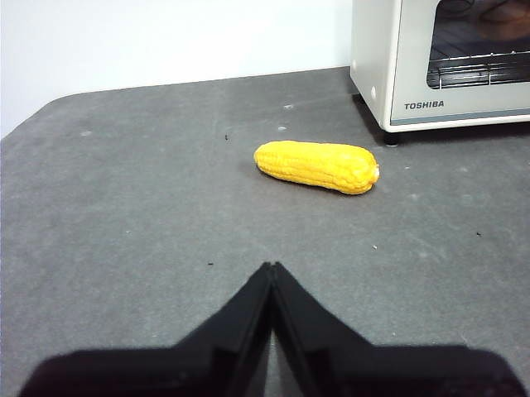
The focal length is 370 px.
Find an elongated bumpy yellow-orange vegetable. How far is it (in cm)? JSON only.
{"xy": [346, 169], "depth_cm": 34.3}
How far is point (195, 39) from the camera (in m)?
0.678
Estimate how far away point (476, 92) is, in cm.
38.9
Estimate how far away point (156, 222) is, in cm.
35.3
